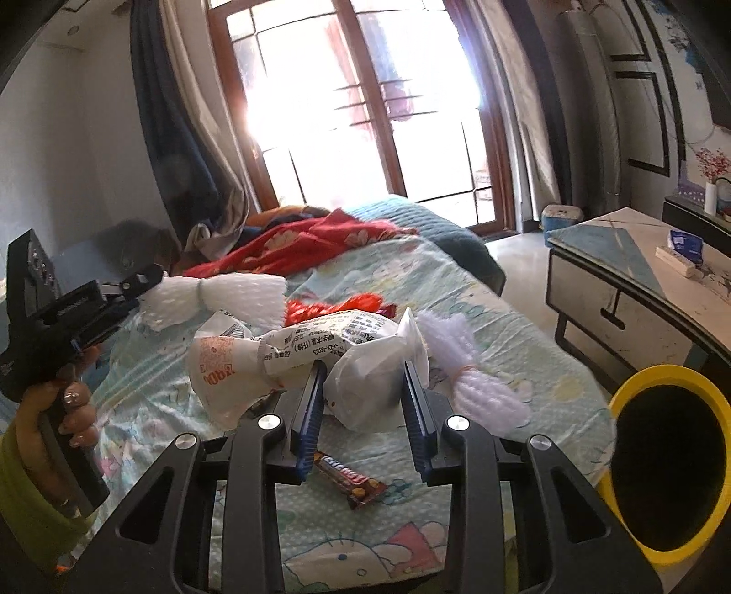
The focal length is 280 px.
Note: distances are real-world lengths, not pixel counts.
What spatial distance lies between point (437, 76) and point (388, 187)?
906 millimetres

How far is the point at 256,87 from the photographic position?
1.248m

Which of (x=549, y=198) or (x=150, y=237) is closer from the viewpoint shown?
(x=150, y=237)

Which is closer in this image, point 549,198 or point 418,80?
point 418,80

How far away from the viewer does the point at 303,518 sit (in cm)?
16.8

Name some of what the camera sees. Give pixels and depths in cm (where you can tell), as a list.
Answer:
- sheet (503, 329): 29.6 cm
- low coffee table (640, 283)
- blue stool (562, 224)
- crumpled white printed plastic bag (321, 340): 12.6 cm
- red wrapper (334, 306)
- yellow-rimmed bin (663, 379)

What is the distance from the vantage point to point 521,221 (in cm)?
179.7

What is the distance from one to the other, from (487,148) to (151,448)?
7.285ft

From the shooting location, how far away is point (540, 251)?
157.7 centimetres

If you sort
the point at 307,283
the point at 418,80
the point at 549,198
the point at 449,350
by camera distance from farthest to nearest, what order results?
the point at 549,198, the point at 418,80, the point at 307,283, the point at 449,350

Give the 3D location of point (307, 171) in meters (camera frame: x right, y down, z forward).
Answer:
(-0.351, -0.803, 1.583)

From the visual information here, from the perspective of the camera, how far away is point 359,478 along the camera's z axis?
0.599ft

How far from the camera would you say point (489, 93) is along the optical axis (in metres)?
1.405

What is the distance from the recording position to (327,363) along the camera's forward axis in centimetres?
12.2

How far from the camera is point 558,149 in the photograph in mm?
1362

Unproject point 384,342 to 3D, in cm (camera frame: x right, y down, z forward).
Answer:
(0.9, 1.7, 11.7)

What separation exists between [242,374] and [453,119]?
202.1 cm

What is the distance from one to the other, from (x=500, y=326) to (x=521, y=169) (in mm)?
1830
